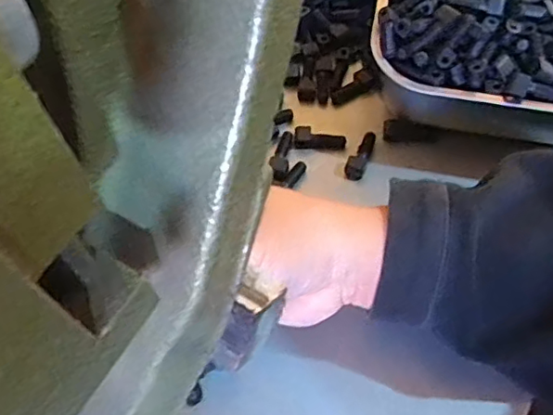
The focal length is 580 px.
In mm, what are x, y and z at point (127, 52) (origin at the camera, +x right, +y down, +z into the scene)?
(-30, -31, 116)

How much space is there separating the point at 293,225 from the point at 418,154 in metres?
0.17

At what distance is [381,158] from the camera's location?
408 millimetres

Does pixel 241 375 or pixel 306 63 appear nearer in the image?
pixel 241 375

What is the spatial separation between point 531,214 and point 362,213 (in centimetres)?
8.7

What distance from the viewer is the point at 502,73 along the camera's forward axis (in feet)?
1.12

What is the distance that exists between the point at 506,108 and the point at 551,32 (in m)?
0.06

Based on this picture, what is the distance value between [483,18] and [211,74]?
296mm

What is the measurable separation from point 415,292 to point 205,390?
0.13 meters

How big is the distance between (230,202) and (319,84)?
31.8 cm

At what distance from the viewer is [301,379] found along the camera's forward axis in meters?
0.33

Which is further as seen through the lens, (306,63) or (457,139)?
(306,63)

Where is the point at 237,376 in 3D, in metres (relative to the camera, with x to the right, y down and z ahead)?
(-0.021, 0.093, 0.334)

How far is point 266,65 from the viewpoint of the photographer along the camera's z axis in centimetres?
11.0

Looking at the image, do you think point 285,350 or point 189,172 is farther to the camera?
point 285,350

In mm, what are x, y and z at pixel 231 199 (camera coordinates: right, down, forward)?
(-9, -2, 124)

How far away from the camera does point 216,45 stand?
0.11m

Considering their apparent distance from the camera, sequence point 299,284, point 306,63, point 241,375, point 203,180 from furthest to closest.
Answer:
point 306,63 → point 241,375 → point 299,284 → point 203,180

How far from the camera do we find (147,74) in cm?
11.8

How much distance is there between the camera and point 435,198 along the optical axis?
0.29 meters

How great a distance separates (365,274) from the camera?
0.935 ft

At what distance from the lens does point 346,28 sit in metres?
0.43

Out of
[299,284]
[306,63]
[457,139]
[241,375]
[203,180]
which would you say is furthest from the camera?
[306,63]
